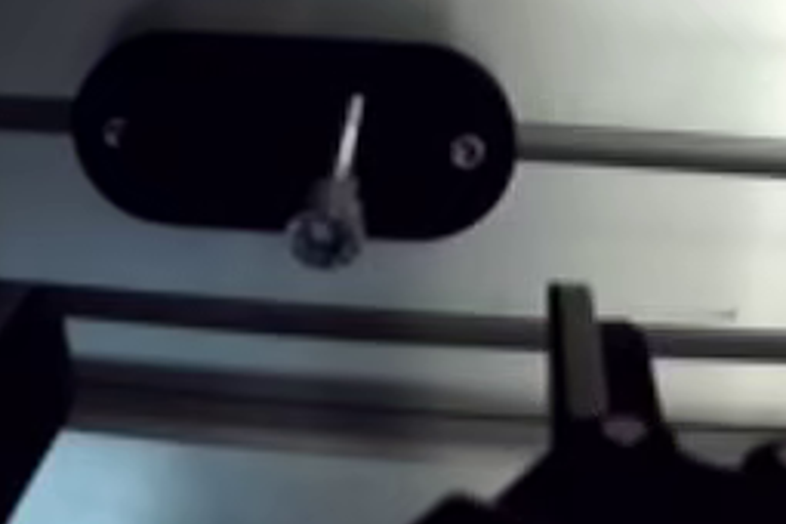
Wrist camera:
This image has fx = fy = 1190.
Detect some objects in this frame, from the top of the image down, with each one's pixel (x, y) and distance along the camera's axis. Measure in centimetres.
black oval plate: [177, 127], 26.1 cm
metal screw: [328, 232], 23.1 cm

